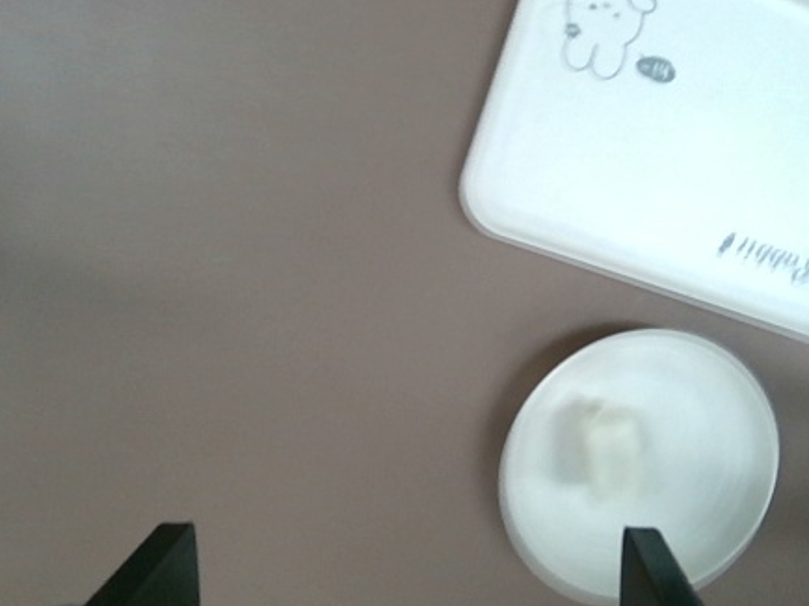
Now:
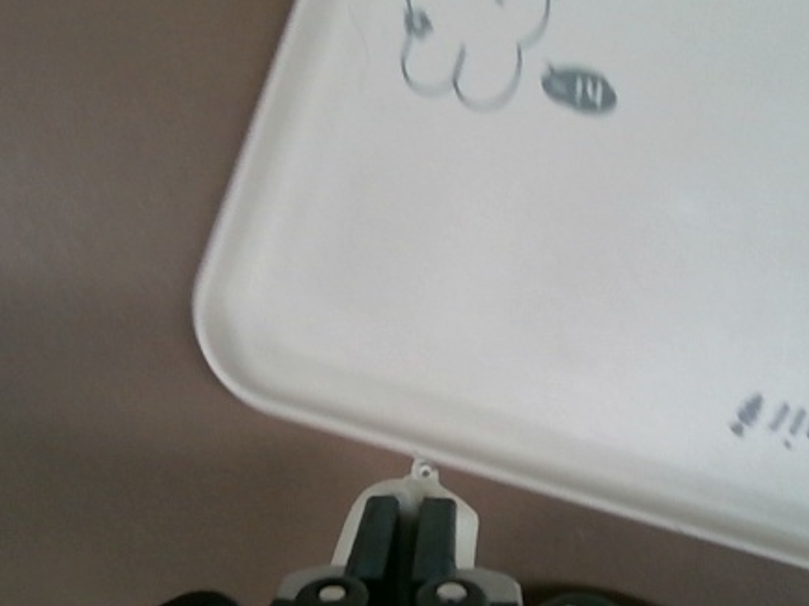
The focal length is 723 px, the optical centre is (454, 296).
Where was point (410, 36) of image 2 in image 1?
[568, 37]
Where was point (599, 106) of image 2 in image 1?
[666, 79]
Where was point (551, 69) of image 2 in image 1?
[642, 57]
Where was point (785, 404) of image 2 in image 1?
[747, 237]
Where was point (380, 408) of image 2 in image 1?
[548, 235]
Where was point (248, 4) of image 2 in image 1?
[482, 17]
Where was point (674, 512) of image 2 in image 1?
[686, 289]
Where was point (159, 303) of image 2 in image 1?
[439, 181]
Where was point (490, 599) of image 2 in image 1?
on the gripper
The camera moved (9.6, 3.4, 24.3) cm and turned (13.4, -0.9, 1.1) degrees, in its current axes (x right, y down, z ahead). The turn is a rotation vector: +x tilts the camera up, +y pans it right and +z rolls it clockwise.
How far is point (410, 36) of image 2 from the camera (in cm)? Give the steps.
Match in image 1: (568, 37)
Lens distortion: small
Corrected for the turn = (568, 37) rotated by (-13.4, 0.9, -1.1) degrees = (570, 214)
Parallax in y = 214 - 36 = 178 px
Pixels from centre = 214 - 296 = -82 px
Depth = (focal length × move down - pixels from centre × move ahead) / parallax = (723 × 3.4 - (-82) × 24.3) / 178 = (2458.2 - (-1992.6)) / 178 = 4450.8 / 178 = 25.0 cm
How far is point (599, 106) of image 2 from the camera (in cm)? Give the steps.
Match in image 1: (666, 79)
Lens distortion: small
Corrected for the turn = (666, 79) rotated by (-13.4, 0.9, -1.1) degrees = (667, 250)
Parallax in y = 250 - 106 = 144 px
Pixels from centre = 250 - 296 = -46 px
Depth = (focal length × move down - pixels from centre × move ahead) / parallax = (723 × 3.4 - (-46) × 24.3) / 144 = (2458.2 - (-1117.8)) / 144 = 3576 / 144 = 24.8 cm
